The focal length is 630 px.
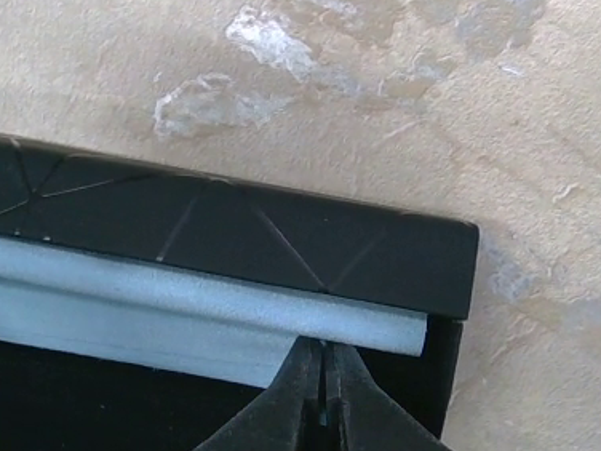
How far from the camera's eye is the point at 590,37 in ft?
0.459

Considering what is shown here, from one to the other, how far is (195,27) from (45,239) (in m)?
0.061

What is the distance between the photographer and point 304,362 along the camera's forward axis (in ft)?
0.394

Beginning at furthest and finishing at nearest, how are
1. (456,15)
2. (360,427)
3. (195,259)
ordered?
(456,15) → (195,259) → (360,427)

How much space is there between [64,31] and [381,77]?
7.6 cm

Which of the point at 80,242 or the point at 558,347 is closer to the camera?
the point at 80,242

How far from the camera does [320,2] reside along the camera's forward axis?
147mm

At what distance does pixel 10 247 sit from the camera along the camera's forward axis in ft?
0.417

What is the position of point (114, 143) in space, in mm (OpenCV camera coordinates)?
(-45, -20, 157)

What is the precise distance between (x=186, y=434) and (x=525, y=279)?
91 millimetres

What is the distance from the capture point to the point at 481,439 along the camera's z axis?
150 millimetres

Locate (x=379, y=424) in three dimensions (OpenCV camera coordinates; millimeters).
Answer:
(11, 29, 88)

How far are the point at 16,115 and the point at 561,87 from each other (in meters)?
0.130

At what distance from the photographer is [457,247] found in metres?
0.122

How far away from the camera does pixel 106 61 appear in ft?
0.510

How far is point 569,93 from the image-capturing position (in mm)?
141

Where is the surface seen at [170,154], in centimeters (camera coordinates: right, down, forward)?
(-3.1, -1.7, 15.5)

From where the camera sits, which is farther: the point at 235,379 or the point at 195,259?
the point at 235,379

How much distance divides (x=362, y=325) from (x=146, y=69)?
0.081 m

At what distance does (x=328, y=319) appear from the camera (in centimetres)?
12.6

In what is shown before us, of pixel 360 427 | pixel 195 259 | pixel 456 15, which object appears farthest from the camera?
pixel 456 15

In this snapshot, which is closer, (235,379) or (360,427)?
(360,427)
